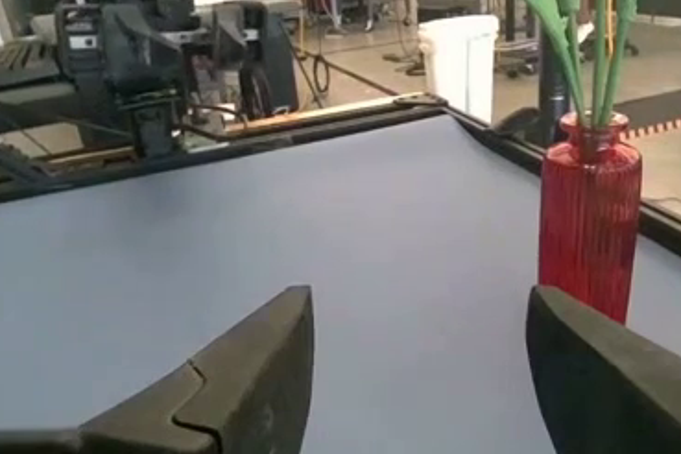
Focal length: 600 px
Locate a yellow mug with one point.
I can't find the yellow mug in this picture.
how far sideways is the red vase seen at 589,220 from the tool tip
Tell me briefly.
Around 0.107 meters to the right.
